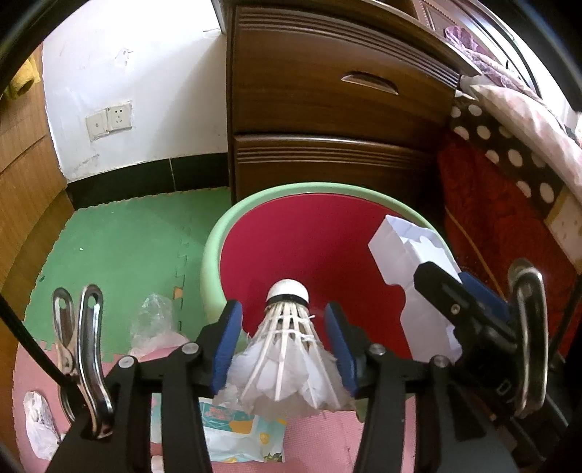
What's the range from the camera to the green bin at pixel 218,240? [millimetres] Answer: 175 mm.
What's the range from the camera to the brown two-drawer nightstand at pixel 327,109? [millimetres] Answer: 262 mm.
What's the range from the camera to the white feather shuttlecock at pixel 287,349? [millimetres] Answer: 91 mm.
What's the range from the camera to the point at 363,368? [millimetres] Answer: 67 mm.
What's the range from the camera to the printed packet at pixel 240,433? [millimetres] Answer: 236 mm.
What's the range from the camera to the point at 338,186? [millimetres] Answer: 266 mm.
